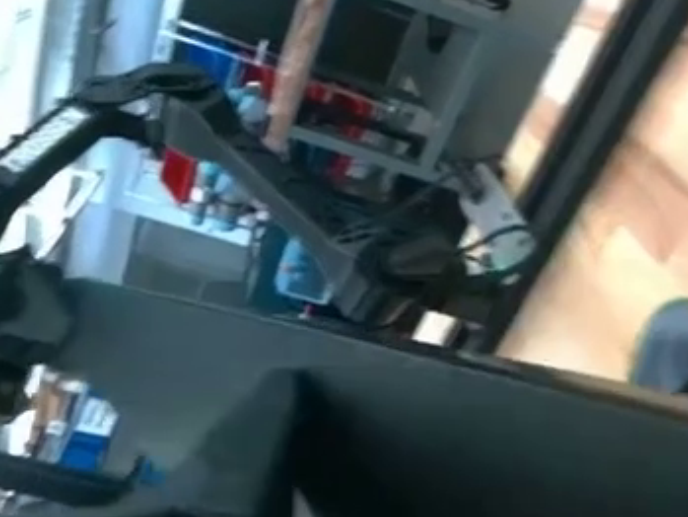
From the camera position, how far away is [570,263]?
545 mm

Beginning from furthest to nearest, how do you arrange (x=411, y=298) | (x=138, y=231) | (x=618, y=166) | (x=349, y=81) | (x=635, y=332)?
(x=138, y=231), (x=349, y=81), (x=411, y=298), (x=618, y=166), (x=635, y=332)

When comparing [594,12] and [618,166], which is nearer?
[618,166]

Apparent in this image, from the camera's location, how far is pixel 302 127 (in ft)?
7.684

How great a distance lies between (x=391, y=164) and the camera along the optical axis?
8.134 feet

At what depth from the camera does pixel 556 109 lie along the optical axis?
2.102ft

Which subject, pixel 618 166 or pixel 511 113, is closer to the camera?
pixel 618 166

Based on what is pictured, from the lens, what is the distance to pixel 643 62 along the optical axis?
0.504 m

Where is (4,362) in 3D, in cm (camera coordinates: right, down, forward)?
(-22.5, 6.9, 40.4)

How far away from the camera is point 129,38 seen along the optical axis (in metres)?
4.155

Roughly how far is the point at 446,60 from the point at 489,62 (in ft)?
1.483

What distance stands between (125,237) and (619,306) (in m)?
3.692

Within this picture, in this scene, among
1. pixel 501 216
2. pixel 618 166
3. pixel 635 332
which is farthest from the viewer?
pixel 501 216

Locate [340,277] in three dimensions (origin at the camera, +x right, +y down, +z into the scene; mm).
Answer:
(-5, 17, 575)

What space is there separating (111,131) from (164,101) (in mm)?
57

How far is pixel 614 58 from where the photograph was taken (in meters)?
0.544

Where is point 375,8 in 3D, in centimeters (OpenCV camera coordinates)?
(15.9, -130.8, 342.1)

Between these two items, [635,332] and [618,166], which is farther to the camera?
[618,166]

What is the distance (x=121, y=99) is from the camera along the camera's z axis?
1.907ft

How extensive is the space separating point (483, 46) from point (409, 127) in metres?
0.544

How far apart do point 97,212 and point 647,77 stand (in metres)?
3.708

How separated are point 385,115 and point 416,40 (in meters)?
0.462

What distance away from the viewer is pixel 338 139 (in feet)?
7.961
